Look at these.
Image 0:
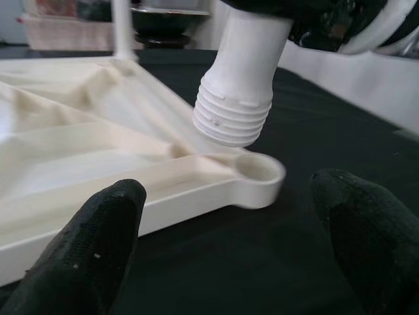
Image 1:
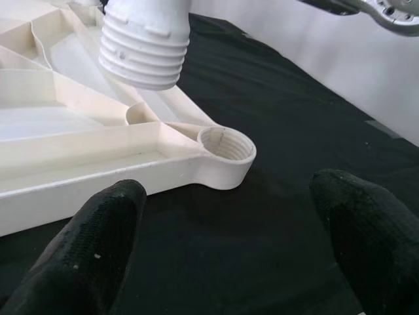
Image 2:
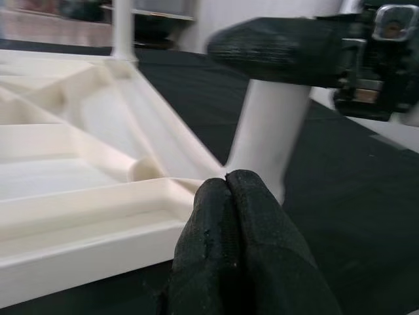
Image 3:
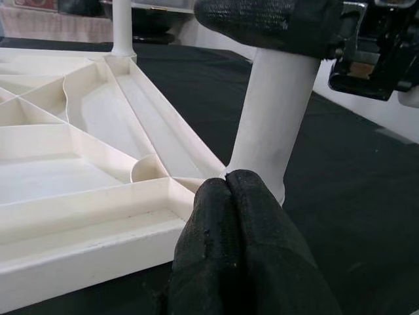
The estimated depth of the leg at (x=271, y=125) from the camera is 14.6 cm.
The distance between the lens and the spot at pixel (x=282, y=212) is 7.2 cm.
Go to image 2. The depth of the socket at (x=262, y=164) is 16.1 cm.
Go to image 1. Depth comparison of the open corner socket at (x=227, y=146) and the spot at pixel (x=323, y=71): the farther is the spot at pixel (x=323, y=71).
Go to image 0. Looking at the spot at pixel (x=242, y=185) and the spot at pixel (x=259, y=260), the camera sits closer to the spot at pixel (x=259, y=260).
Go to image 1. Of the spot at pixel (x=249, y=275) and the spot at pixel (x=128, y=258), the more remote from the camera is the spot at pixel (x=249, y=275).
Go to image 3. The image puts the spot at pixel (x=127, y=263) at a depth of 15.5 cm.
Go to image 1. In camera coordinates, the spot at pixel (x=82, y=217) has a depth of 6.9 cm.
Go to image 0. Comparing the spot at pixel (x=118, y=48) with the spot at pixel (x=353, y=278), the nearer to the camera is the spot at pixel (x=353, y=278).
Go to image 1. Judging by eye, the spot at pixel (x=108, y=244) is 6.9 cm from the camera.
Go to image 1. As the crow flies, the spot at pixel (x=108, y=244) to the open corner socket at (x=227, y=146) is 23.0 cm.
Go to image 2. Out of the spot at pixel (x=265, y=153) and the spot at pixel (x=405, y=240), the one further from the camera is the spot at pixel (x=405, y=240).
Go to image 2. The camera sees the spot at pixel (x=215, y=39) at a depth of 13.8 cm.
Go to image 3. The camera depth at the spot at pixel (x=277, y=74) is 12.7 cm.
